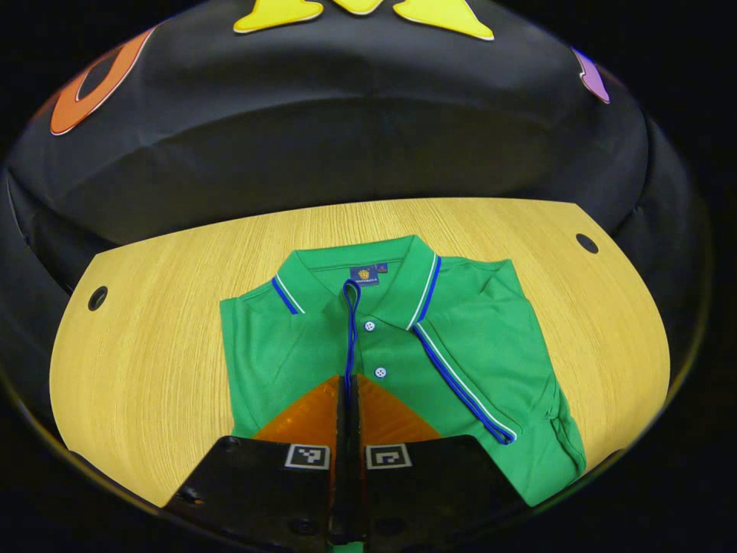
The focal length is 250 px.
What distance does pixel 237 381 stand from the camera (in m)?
0.16

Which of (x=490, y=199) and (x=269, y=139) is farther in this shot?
(x=490, y=199)

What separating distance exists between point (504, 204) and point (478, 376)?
1.004 feet

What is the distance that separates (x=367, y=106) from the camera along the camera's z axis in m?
0.22

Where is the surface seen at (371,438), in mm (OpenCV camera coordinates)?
(2, 72, 77)

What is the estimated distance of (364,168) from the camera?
28.6 cm

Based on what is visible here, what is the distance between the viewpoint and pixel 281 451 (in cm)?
5.8

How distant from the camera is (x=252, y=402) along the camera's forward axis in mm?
150

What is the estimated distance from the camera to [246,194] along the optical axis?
0.28 metres

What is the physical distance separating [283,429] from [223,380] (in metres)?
0.12

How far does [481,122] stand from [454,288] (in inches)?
10.11

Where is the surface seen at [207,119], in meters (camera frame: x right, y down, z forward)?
(-0.181, -0.211, 0.181)

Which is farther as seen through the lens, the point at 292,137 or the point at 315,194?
the point at 315,194

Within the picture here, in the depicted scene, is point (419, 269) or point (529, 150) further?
point (529, 150)

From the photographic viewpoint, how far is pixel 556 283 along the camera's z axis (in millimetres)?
228

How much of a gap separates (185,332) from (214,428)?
11.5 cm

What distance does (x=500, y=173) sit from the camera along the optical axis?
316 mm

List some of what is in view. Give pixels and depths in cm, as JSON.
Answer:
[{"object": "wooden table", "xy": [156, 346], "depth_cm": 17.5}, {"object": "green polo shirt", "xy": [500, 330], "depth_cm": 18.3}]
